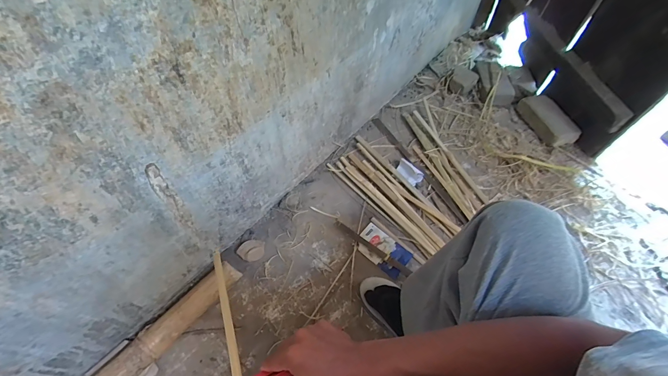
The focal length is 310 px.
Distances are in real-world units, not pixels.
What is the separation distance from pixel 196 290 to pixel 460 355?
2.046 feet

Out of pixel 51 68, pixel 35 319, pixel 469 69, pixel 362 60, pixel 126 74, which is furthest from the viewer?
pixel 469 69

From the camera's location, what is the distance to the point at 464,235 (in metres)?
0.45

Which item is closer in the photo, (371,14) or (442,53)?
(371,14)

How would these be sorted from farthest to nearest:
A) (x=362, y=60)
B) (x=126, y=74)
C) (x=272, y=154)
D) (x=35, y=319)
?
(x=362, y=60), (x=272, y=154), (x=35, y=319), (x=126, y=74)

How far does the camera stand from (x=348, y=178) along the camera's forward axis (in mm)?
979

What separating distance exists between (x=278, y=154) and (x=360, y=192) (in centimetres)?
29.0

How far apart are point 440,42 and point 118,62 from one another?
1.26 m

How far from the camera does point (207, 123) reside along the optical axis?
22.60 inches

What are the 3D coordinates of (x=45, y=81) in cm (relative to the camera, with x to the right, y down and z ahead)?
(-33.2, -12.2, 35.9)

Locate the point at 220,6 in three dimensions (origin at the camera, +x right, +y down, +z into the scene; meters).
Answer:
(-0.171, -0.274, 0.470)

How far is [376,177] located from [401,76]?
44.9cm

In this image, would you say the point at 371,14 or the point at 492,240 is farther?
the point at 371,14

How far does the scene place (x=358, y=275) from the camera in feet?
2.70

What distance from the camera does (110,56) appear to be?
1.300 ft

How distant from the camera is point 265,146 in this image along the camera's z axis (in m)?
0.75

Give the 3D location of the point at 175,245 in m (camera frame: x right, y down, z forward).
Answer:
(-0.350, 0.126, 0.688)

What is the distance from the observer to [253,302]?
785 millimetres

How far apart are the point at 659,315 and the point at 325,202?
0.89m

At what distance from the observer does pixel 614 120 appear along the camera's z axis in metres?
0.95

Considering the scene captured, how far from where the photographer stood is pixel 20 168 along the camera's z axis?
38.5 cm

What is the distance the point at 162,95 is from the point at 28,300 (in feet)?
1.27
